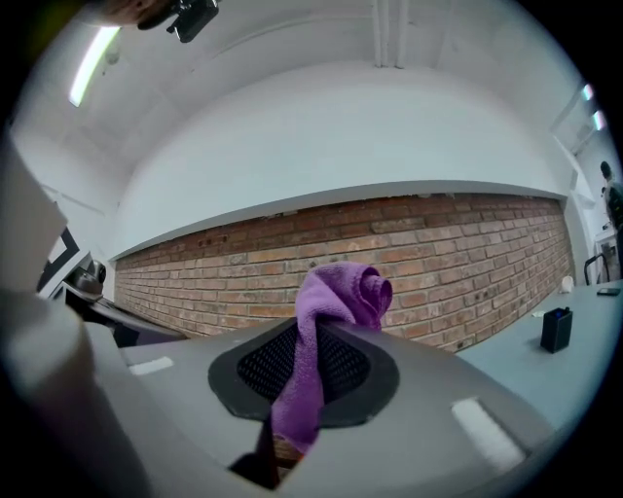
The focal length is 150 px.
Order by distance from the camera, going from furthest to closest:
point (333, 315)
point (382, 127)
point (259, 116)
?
1. point (259, 116)
2. point (382, 127)
3. point (333, 315)

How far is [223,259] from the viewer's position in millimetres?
656

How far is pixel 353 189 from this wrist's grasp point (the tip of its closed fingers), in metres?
0.467

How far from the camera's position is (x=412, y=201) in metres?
0.536

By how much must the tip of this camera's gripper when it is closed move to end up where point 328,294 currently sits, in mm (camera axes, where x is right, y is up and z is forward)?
(22, 17, 1)

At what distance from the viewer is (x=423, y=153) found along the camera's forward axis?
42.6 centimetres

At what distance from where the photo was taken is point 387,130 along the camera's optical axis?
47.8cm

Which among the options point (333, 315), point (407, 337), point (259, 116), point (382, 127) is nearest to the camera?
point (333, 315)

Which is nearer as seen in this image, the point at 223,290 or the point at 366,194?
the point at 366,194

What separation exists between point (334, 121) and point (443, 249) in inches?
28.73

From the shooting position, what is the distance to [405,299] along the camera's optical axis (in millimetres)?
462

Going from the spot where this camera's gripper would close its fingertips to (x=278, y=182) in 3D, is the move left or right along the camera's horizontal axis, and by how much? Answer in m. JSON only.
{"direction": "left", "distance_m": 0.104}

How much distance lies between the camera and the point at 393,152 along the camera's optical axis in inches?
17.72

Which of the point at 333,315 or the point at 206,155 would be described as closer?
the point at 333,315

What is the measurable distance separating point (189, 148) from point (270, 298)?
1242 mm

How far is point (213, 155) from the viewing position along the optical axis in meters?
0.670

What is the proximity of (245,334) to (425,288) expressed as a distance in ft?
2.031

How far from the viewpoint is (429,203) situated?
0.518 m

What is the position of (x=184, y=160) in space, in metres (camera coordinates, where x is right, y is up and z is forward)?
(-0.891, 0.630, 0.767)

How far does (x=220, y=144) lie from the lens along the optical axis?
684 mm

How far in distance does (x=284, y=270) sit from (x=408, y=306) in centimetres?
49.3

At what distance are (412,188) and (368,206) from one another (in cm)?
18.6

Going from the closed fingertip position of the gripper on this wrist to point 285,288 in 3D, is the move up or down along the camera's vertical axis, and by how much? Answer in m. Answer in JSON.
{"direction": "down", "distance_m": 0.109}

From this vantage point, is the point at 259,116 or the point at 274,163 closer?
the point at 274,163

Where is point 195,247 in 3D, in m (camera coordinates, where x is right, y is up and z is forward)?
(-0.650, 0.000, 0.718)

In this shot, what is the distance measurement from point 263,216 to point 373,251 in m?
0.500

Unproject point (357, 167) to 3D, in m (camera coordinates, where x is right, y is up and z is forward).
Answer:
(0.172, 0.281, 0.462)
